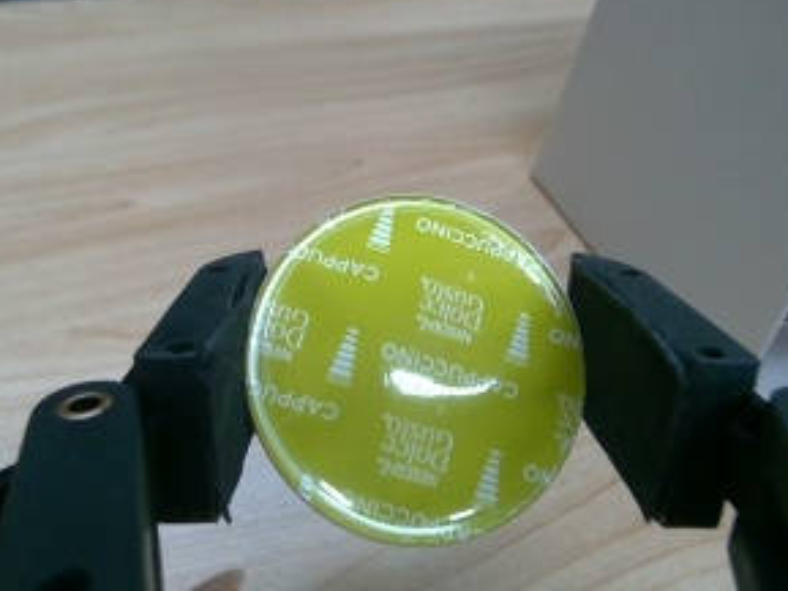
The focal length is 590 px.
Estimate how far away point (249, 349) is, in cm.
8.6
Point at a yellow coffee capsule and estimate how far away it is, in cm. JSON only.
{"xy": [418, 379], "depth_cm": 8.6}
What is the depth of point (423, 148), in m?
0.273
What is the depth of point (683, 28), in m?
0.176
